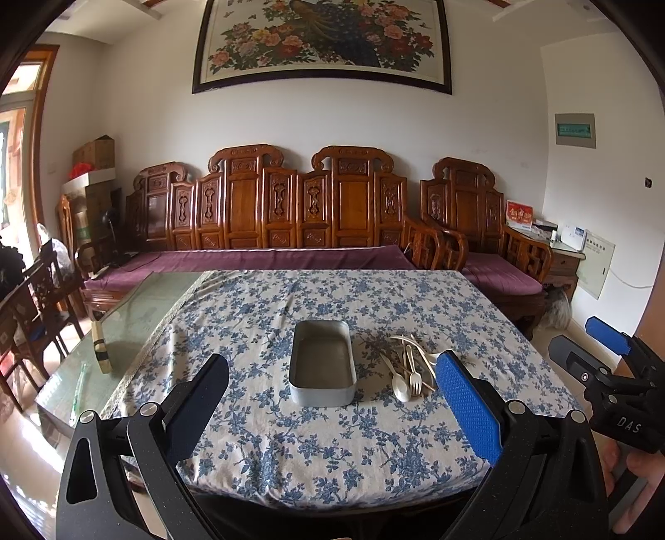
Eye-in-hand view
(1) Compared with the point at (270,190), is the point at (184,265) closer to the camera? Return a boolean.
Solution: True
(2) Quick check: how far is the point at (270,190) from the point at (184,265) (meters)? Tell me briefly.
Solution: The Euclidean distance from the point at (270,190) to the point at (184,265) measures 0.71 m.
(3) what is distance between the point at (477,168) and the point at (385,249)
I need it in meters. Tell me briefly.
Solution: The distance of the point at (477,168) from the point at (385,249) is about 0.95 m.
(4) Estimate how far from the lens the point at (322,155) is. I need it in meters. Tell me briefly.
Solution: The estimated depth of the point at (322,155) from the camera is 1.46 m.
